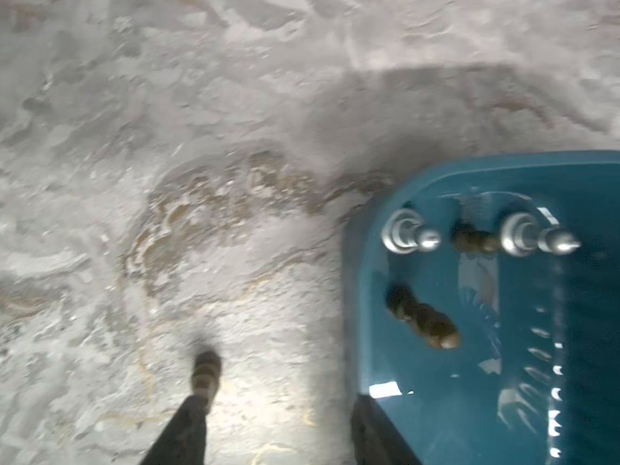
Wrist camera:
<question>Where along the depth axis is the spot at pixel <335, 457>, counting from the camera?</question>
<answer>22.8 cm.</answer>
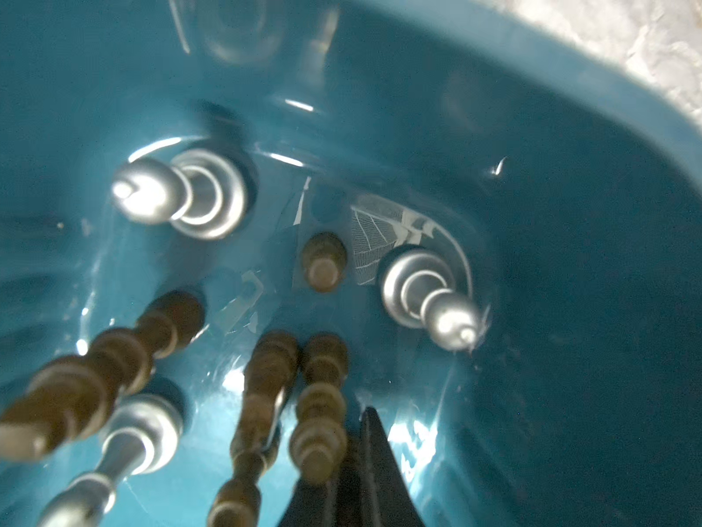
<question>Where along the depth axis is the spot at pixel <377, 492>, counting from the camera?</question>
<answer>6.3 cm.</answer>
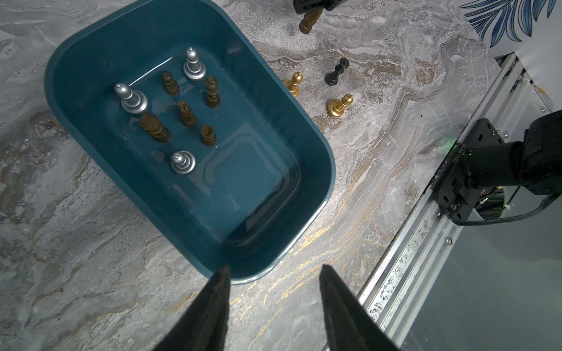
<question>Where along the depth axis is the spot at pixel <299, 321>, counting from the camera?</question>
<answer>23.6 cm.</answer>
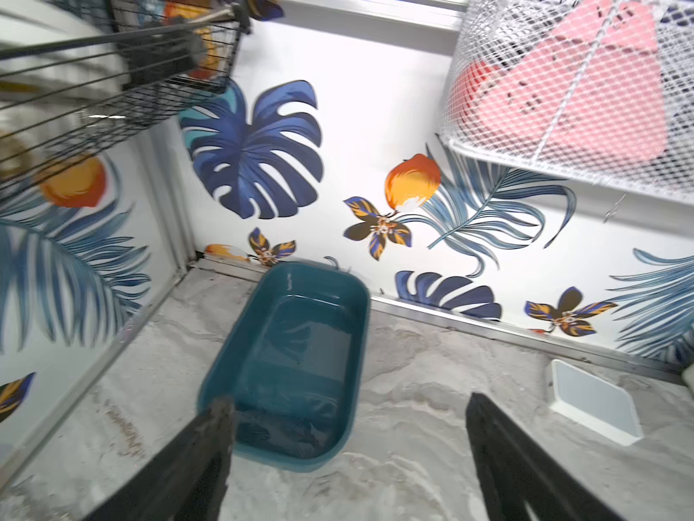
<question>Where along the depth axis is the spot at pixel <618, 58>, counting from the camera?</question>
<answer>19.6 cm.</answer>
